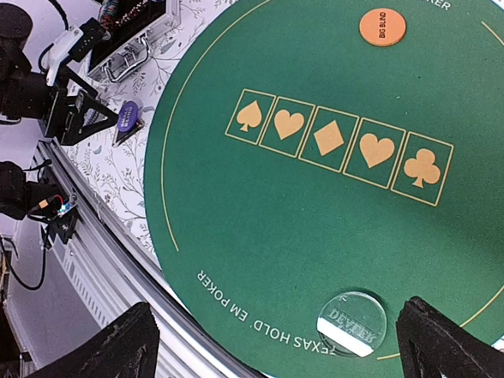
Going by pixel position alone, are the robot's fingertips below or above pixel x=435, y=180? below
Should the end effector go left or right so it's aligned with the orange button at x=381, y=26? right
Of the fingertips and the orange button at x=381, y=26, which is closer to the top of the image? the orange button at x=381, y=26
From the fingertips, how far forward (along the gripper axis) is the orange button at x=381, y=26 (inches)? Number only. 9.3
